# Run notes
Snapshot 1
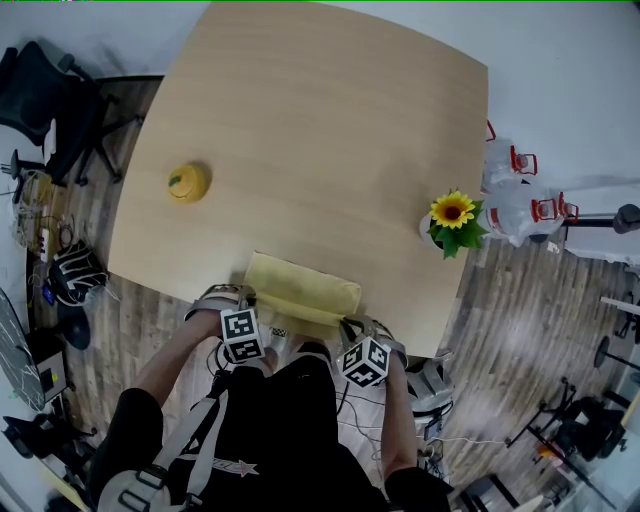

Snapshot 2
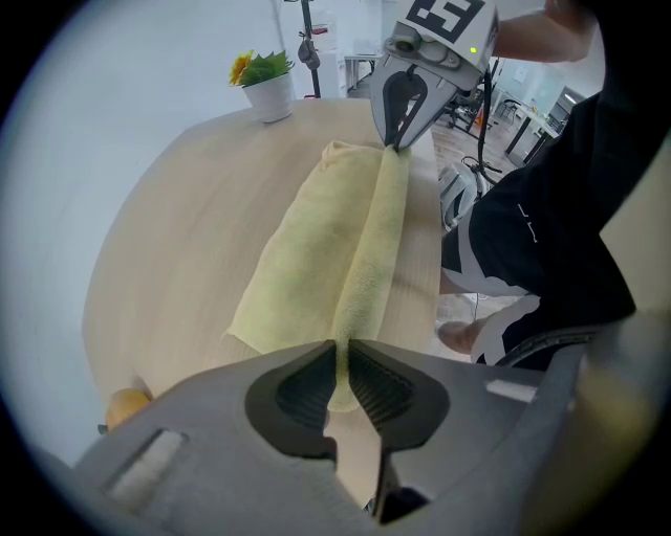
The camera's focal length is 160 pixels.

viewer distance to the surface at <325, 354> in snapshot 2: 92 mm.
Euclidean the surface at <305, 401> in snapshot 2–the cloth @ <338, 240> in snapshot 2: 129 mm.
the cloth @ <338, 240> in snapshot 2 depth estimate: 152 mm.
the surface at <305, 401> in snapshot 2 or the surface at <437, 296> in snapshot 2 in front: The surface at <305, 401> in snapshot 2.
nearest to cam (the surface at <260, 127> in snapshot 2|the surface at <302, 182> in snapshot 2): The surface at <302, 182> in snapshot 2.
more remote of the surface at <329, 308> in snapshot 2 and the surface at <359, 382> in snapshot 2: The surface at <329, 308> in snapshot 2.
